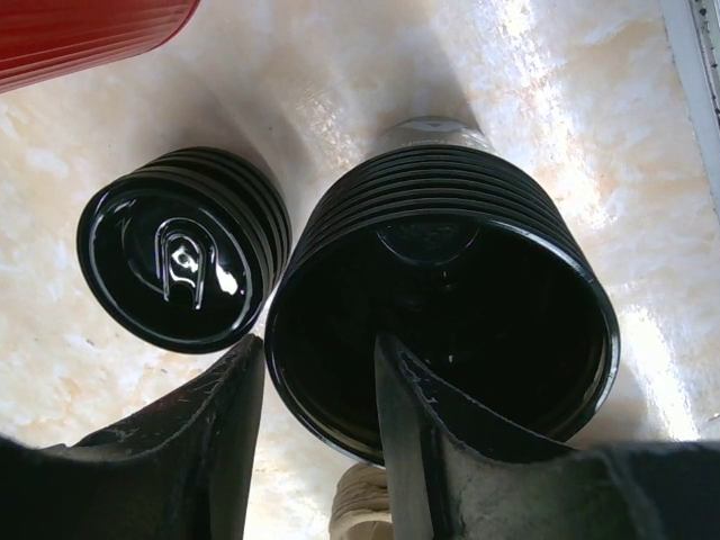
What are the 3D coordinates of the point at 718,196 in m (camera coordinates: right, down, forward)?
(0.171, -0.035, 0.241)

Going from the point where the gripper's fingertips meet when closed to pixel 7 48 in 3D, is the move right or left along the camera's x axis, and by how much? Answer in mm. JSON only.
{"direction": "left", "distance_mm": 77}

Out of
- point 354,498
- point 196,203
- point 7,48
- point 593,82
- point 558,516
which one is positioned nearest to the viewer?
point 558,516

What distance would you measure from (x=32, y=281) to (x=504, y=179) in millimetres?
318

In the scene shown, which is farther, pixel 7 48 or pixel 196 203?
pixel 196 203

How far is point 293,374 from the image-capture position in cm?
14.6

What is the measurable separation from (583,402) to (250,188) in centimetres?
16.0

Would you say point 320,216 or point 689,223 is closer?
point 320,216

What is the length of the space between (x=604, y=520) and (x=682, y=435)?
0.350 meters

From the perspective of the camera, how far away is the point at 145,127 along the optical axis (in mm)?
249

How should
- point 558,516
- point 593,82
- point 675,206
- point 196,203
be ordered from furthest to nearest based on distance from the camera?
point 675,206 > point 593,82 > point 196,203 > point 558,516

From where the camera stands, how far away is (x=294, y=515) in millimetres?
417

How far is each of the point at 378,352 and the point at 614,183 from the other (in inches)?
6.77

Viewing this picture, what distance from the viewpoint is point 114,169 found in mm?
264

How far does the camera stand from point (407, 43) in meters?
0.216

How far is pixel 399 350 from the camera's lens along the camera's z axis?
0.125 metres

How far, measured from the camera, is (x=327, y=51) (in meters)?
0.221

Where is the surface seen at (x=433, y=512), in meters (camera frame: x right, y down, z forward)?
(0.010, 0.033, 0.067)

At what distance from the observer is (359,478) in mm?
297

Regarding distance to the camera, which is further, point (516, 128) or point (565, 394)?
point (516, 128)

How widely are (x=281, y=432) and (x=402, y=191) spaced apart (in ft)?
0.932

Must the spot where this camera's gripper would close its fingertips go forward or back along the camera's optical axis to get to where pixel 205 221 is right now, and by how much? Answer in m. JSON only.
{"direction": "forward", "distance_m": 0.054}

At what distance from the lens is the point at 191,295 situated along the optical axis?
235 millimetres

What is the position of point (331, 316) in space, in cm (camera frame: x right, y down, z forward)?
(-1.0, 1.6, 16.8)

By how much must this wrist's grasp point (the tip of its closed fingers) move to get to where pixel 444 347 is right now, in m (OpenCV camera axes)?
(0.042, 0.005, 0.022)

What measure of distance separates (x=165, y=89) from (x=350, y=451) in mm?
195

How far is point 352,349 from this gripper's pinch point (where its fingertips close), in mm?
24
